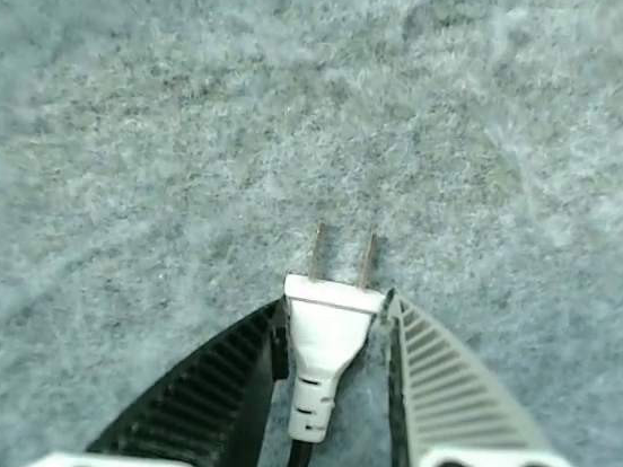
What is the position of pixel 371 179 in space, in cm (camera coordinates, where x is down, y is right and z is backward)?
(-1.3, 1.5, -12.4)

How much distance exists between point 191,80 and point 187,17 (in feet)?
0.05

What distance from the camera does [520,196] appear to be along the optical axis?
0.12 meters

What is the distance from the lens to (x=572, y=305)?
0.13 m

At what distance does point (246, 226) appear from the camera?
0.13 metres

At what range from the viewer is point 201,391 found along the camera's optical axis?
0.307ft

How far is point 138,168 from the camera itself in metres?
0.12

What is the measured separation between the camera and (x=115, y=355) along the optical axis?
0.425 feet

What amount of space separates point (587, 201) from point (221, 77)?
0.307 feet

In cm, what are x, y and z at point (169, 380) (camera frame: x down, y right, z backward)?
(2.7, -2.6, -9.5)

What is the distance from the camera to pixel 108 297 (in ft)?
0.42

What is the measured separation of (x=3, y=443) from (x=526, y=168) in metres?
0.15

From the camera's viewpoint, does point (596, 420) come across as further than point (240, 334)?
Yes

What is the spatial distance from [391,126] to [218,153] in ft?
0.14

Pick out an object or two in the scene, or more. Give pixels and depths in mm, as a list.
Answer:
- grey carpet (181, 140): 123 mm
- white two-prong plug (332, 337): 123 mm

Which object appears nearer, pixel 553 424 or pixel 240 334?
pixel 240 334

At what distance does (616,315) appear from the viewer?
0.423 feet
